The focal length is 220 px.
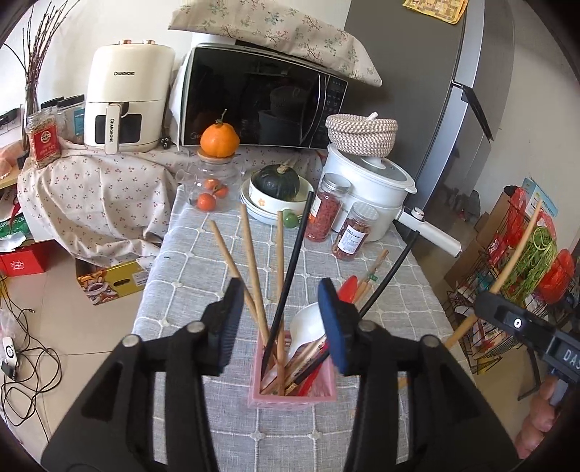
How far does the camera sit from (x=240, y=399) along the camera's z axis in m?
0.210

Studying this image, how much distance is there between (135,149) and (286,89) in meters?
0.412

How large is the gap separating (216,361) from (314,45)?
62.2cm

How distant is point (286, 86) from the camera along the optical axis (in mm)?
483

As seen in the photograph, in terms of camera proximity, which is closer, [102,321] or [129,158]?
[129,158]

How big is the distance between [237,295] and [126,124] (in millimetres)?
530

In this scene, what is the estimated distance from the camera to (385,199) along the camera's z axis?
0.436m

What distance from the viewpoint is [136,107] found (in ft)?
1.262

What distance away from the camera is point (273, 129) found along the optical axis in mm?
558

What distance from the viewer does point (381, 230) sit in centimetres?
50.7

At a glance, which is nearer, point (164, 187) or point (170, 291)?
point (170, 291)

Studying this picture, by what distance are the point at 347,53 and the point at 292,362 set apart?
68.9 centimetres

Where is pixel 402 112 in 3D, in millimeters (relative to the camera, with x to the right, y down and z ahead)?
(401, -377, 577)

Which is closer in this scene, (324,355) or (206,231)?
(324,355)

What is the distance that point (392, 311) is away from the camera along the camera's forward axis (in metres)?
0.374

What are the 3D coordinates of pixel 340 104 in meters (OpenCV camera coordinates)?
(0.184, -0.373, 0.583)

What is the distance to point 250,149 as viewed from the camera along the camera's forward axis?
22.37 inches

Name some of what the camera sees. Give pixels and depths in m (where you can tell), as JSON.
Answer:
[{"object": "pink holder", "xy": [293, 385], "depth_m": 0.195}, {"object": "grey checked tablecloth", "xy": [202, 261], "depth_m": 0.372}, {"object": "green squash", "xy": [277, 189], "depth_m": 0.471}, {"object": "long handle", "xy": [433, 234], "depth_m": 0.460}, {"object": "black chopstick", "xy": [290, 276]}, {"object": "white spoon", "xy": [308, 326], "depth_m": 0.194}]
